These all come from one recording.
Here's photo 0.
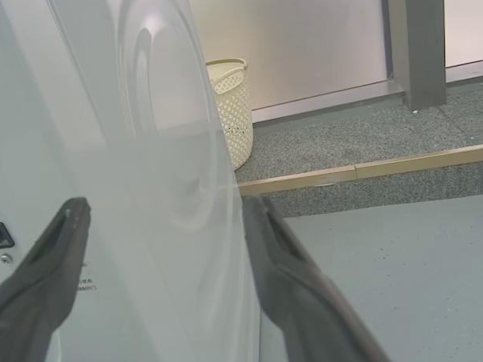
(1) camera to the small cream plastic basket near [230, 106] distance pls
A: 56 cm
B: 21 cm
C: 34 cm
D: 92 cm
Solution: D
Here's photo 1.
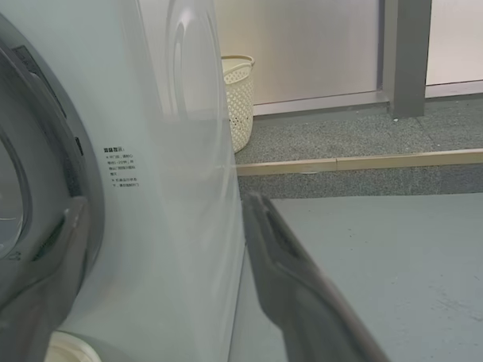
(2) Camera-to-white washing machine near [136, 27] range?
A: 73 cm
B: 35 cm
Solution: B
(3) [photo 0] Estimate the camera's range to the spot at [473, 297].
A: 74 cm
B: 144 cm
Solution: A
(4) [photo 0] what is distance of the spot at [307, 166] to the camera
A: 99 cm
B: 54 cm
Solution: A
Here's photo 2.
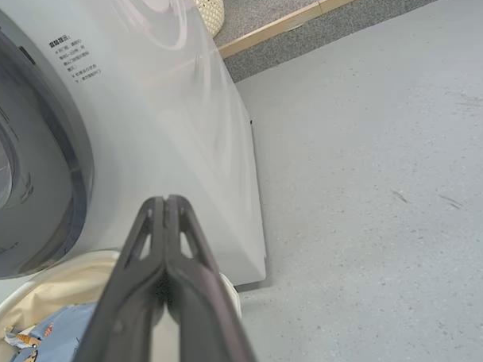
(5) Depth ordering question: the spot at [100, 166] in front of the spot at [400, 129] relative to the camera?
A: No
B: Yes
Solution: B
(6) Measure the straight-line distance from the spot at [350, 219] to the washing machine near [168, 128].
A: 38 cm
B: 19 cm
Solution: A
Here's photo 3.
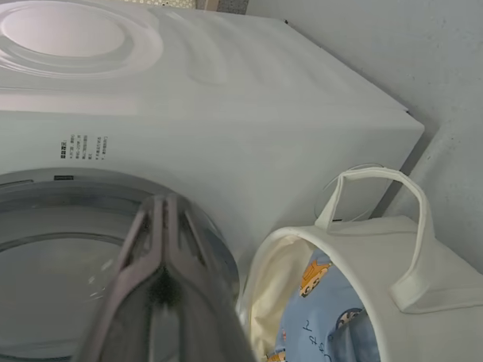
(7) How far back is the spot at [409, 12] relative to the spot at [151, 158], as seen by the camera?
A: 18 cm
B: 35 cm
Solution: A
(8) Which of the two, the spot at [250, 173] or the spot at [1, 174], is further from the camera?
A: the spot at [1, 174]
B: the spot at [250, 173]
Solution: B
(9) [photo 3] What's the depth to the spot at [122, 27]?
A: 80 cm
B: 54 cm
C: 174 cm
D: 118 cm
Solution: B
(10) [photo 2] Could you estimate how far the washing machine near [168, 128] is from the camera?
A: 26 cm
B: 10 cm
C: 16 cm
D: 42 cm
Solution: D
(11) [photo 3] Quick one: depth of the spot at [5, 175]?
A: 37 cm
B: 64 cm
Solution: A
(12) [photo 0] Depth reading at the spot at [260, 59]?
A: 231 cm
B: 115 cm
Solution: B
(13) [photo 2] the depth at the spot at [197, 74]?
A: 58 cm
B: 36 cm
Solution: A
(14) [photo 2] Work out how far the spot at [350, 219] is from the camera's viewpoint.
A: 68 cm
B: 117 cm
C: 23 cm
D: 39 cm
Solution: A
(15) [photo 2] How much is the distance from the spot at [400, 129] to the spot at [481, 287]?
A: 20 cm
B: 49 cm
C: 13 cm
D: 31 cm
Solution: D
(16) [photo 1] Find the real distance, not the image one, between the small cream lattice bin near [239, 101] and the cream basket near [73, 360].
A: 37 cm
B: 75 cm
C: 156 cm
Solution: B
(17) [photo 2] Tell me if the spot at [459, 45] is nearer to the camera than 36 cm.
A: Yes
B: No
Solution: B
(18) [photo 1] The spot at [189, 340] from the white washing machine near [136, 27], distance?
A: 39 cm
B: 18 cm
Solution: A
